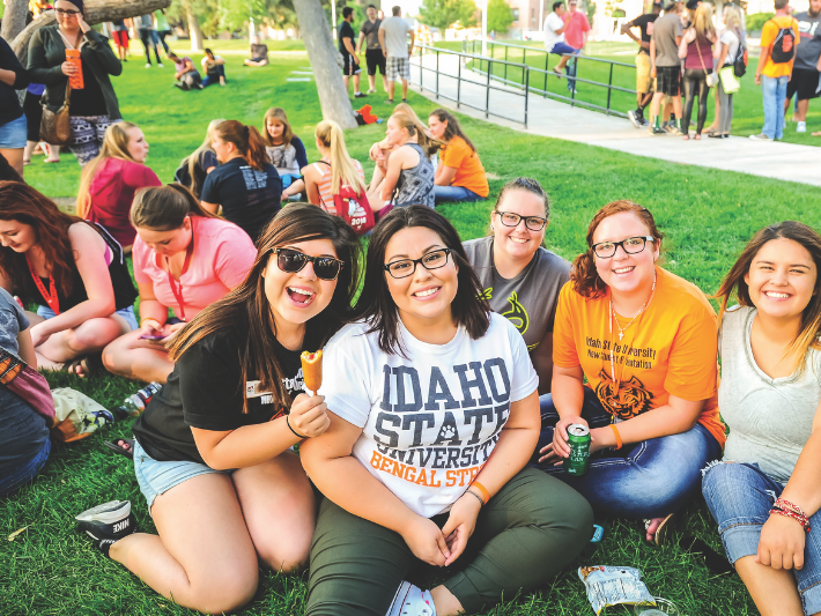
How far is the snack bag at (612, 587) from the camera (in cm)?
248.2
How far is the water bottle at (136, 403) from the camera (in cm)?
386.5
